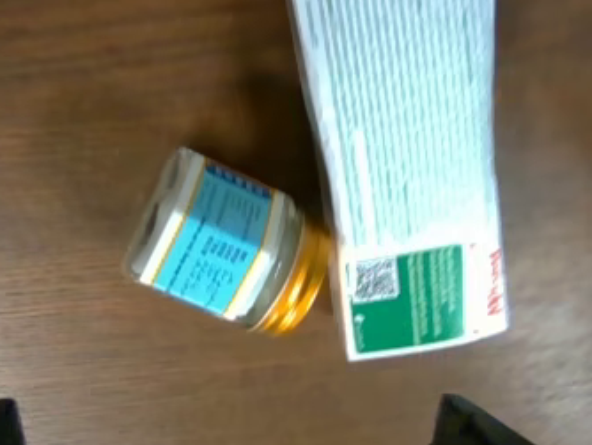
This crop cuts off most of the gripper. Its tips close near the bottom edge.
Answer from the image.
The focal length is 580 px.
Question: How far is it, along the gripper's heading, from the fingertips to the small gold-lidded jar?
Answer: Approximately 6.4 cm

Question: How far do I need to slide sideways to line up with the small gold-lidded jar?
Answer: Left: 0.1 cm

